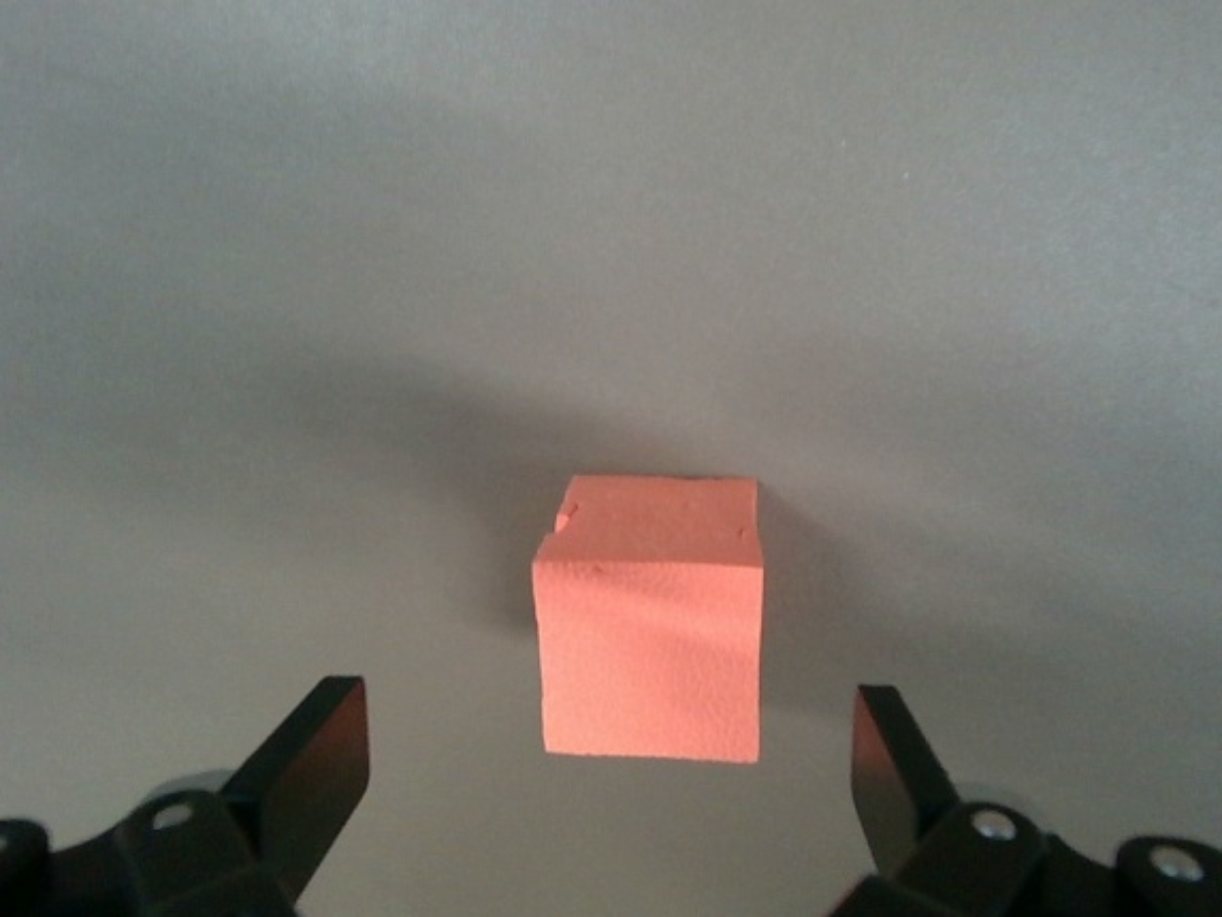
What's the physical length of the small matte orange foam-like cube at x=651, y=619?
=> 82 mm
